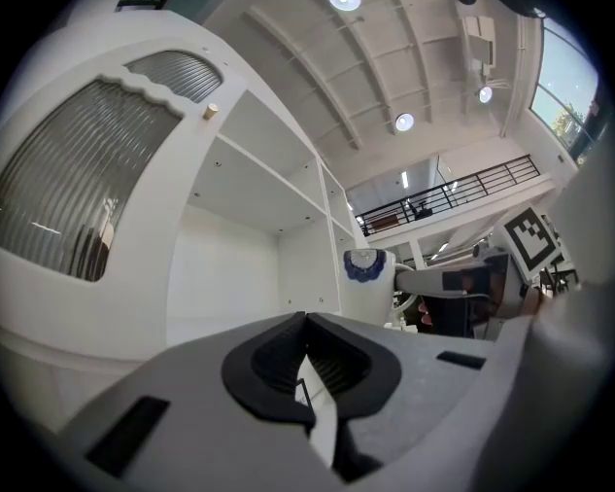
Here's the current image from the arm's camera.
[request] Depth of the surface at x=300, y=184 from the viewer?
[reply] 621 mm from the camera.
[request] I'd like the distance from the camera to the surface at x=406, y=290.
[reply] Looks like 148 mm.
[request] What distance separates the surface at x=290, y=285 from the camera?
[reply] Somewhere near 525 mm.
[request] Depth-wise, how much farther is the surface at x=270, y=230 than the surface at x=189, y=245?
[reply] Estimated 234 mm.
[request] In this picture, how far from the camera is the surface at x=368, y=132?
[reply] It's roughly 4267 mm from the lens.
